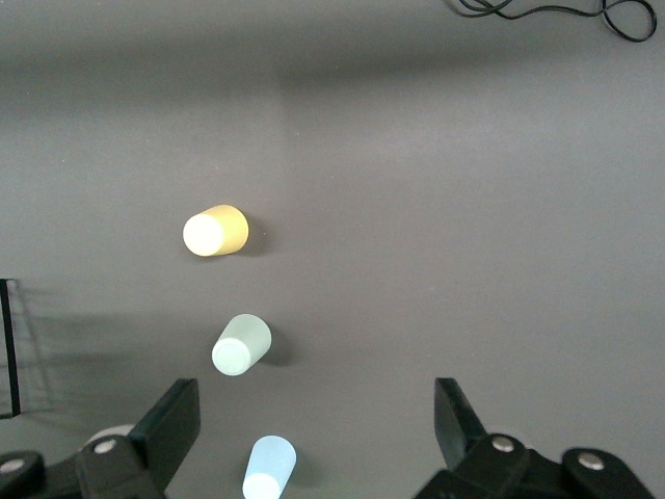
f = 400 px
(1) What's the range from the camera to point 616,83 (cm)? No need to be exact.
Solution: 55cm
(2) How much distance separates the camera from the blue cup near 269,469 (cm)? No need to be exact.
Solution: 60cm
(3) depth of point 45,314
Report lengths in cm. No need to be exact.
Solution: 67cm
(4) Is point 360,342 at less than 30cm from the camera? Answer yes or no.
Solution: No
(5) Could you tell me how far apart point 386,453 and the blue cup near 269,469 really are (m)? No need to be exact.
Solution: 0.19m
